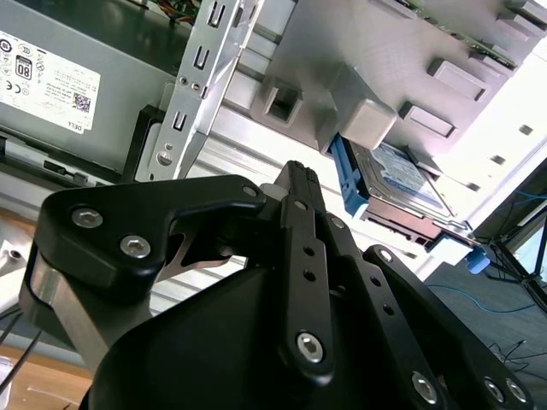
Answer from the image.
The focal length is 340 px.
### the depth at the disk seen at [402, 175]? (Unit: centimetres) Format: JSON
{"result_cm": 29.5}

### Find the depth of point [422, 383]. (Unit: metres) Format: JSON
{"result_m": 0.066}

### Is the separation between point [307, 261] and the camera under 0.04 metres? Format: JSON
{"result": false}

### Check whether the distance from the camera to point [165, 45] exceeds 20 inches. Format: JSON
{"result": false}

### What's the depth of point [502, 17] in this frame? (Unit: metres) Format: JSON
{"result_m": 0.297}

